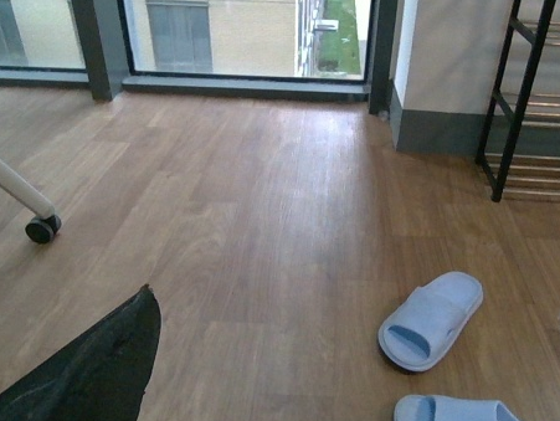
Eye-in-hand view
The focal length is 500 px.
Query: What is the depth separation between pixel (368, 319) and pixel (66, 258), the farther of the two? (Unit: inches)
Result: 6.3
Query: What distance separates pixel (152, 252) from the camera? (Unit: inches)
Result: 36.7
Query: From where this photo was taken, how far away is pixel (438, 347)? (Unit: inches)
Result: 26.8
Query: Which lies at a shorter distance from the camera: pixel (354, 415) or pixel (414, 5)?
Result: pixel (354, 415)
Query: Estimate depth: pixel (320, 325). (Unit: inches)
Result: 30.0
Query: what is distance between pixel (438, 347) and pixel (354, 415)
(Unit: inches)
Result: 6.0
